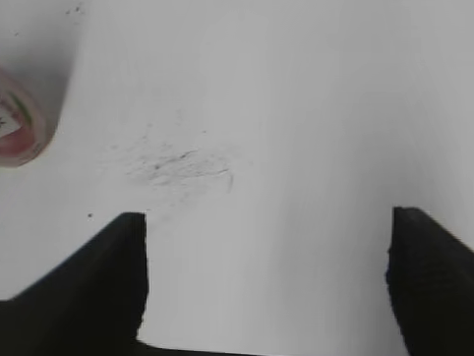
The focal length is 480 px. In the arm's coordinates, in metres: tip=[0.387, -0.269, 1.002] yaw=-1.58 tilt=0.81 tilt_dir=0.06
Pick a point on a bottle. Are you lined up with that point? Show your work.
Bottle: pixel (2, 124)
Spot straight below the gripper: (289, 305)
Gap right in the image: about -0.198 m
Gap up in the image: about 0.123 m
Image right, in the arm's axes = (cos(yaw), sin(yaw)) = (cos(-1.58), sin(-1.58)) = (-0.009, -1.000)
Image up, in the arm's axes = (-sin(yaw), cos(yaw)) = (1.000, -0.009)
Move = gap right * image right + gap up * image up = -0.198 * (-0.009, -1.000) + 0.123 * (1.000, -0.009) = (0.125, 0.197) m
New position = tip + move = (0.387, -0.269) + (0.125, 0.197) = (0.512, -0.072) m
Distance to move = sqrt(0.125^2 + 0.197^2) = 0.233 m
Lined up (within 0.02 m)? 0.233 >= 0.02, so no
